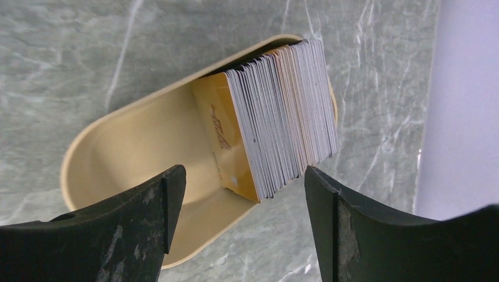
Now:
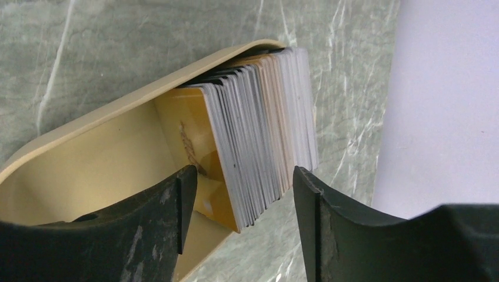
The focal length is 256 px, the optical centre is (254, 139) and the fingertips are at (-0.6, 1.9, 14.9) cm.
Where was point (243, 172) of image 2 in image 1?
[262, 147]
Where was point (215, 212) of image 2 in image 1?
[240, 185]
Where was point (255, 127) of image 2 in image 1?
[273, 107]
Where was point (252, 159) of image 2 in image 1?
[270, 136]
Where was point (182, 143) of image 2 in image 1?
[212, 124]
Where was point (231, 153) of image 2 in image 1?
[251, 129]
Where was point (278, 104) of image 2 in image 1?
[294, 88]
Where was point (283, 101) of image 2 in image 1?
[300, 86]
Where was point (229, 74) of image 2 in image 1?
[249, 62]
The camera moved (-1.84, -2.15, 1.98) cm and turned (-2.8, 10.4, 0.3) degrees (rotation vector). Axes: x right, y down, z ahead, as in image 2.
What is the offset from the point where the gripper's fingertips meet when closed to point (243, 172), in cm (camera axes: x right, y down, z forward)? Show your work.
Same point in image 1: (262, 147)
Lens distortion: small
With the camera's turn undone = (262, 147) rotated by (2.8, -10.4, -0.3) degrees = (215, 135)
Disparity in y = 135 - 172 = -37 px
Pixels from centre = 135 - 139 = -4 px
Depth = (focal length × move down - pixels from centre × move ahead) / disparity = (256 × (-2.15) - (-4) × 1.98) / (-37) = (-550.4 - (-7.92)) / (-37) = -542.48 / (-37) = 14.7 cm
Right of the camera = (x - centre x) × depth / focal length = (243 - 254) × 14.7 / 256 = -0.6 cm
Down from the camera = (y - centre y) × depth / focal length = (172 - 139) × 14.7 / 256 = 1.9 cm
Offset = (right, down, depth) - fingertips = (-0.6, 1.9, 14.7) - (-0.6, 1.9, 14.9) = (0.0, 0.0, -0.2) cm
Between the fingers? yes
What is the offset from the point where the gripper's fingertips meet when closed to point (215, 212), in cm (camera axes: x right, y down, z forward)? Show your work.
Same point in image 1: (240, 185)
Lens distortion: small
With the camera's turn undone = (240, 185) rotated by (2.8, -10.4, -0.3) degrees = (193, 173)
Disparity in y = 173 - 212 = -39 px
Pixels from centre = 173 - 139 = 34 px
Depth = (focal length × move down - pixels from centre × move ahead) / disparity = (256 × (-2.15) - 34 × 1.98) / (-39) = (-550.4 - 67.32) / (-39) = -617.72 / (-39) = 15.8 cm
Right of the camera = (x - centre x) × depth / focal length = (215 - 254) × 15.8 / 256 = -2.4 cm
Down from the camera = (y - centre y) × depth / focal length = (212 - 139) × 15.8 / 256 = 4.5 cm
Offset = (right, down, depth) - fingertips = (-2.4, 4.5, 15.8) - (-0.6, 1.9, 14.9) = (-1.8, 2.6, 0.9) cm
Between the fingers? no
